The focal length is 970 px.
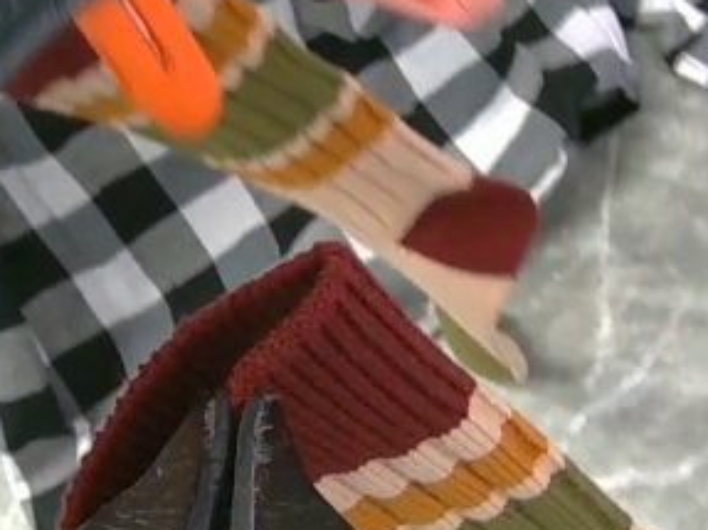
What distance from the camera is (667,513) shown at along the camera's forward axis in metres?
0.411

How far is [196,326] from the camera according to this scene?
0.156 meters

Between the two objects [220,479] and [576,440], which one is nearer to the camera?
[220,479]

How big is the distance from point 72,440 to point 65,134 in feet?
0.586

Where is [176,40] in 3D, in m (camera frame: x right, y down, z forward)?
(-0.033, -0.041, 0.177)

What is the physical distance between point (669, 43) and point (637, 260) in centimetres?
11.5

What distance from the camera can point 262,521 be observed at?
9.3cm

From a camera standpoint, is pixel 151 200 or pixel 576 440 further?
pixel 151 200

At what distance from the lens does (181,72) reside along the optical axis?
17.8 cm

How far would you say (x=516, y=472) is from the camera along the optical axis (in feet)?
0.592

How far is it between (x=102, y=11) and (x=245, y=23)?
0.272 ft

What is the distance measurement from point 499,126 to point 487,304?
6.74 inches

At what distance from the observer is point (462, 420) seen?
0.170 m

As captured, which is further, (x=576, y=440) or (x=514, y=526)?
(x=576, y=440)

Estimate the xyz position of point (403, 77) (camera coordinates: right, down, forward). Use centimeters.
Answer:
(2.7, -10.7, 56.4)

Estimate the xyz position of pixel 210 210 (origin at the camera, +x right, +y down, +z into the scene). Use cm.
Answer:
(-8.6, -3.2, 57.3)

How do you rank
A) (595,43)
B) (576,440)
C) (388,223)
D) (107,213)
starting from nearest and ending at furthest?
(388,223) < (576,440) < (595,43) < (107,213)

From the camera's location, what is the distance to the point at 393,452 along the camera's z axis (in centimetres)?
16.6

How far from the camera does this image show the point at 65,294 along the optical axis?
561 millimetres

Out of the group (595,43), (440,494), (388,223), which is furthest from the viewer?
(595,43)

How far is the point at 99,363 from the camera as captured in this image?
1.873 ft

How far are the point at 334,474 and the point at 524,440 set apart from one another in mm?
39
